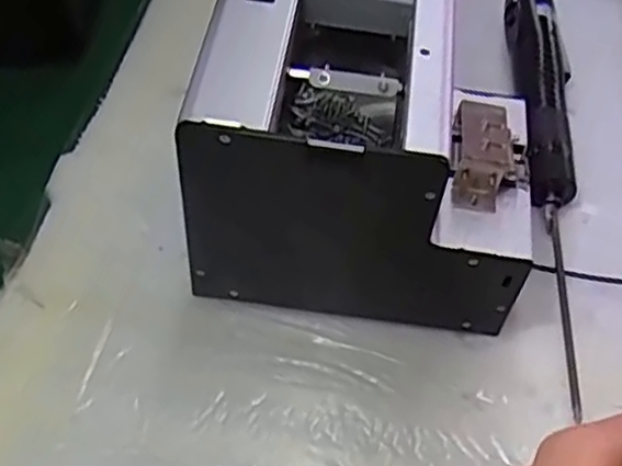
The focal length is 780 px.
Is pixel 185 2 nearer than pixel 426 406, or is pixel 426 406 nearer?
pixel 426 406

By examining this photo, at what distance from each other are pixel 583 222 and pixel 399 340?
0.15 meters

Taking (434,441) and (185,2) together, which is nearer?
(434,441)

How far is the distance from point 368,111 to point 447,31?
0.08m

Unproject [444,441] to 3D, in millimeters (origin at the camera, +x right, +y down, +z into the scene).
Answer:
(71, 111, 410)

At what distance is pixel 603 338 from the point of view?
0.45 meters

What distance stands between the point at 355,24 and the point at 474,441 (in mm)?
236

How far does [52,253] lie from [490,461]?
28.1cm

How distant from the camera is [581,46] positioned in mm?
591

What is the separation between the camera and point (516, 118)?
1.501ft

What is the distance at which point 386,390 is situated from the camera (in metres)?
0.43

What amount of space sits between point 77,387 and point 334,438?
14.3 centimetres

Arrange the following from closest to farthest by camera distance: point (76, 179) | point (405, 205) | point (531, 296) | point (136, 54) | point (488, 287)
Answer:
point (405, 205) → point (488, 287) → point (531, 296) → point (76, 179) → point (136, 54)

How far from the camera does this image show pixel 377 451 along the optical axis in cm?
40.8

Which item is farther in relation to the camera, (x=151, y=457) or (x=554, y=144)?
(x=554, y=144)

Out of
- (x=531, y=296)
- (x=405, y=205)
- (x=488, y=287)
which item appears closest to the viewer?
(x=405, y=205)

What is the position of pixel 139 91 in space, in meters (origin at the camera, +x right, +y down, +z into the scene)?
(-0.117, -0.097, 0.543)

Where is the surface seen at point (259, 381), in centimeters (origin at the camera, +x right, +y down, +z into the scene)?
(-2.8, 8.2, 43.1)

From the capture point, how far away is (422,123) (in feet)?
1.16

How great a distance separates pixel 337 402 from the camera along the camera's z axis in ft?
1.39

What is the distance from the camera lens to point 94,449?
15.96 inches

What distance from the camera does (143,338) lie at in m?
0.45

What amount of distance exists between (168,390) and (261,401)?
0.05m
